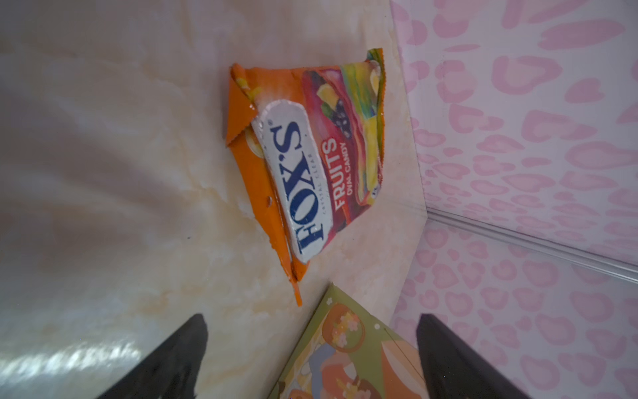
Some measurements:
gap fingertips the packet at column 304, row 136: 3.3 in
